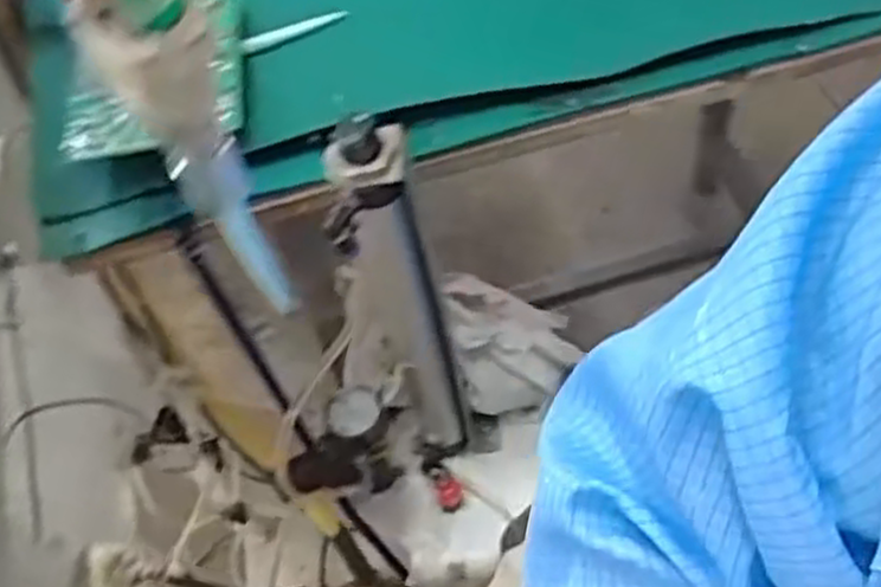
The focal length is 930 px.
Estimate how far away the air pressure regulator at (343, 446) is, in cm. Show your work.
Opposite edges: (287, 470), (400, 470)
True span ≈ 8.0 cm
Apparent span = 400 − 287 = 113 px
Depth = focal length × true span ÷ apparent span = 930 × 8.0 ÷ 113 = 65.8 cm
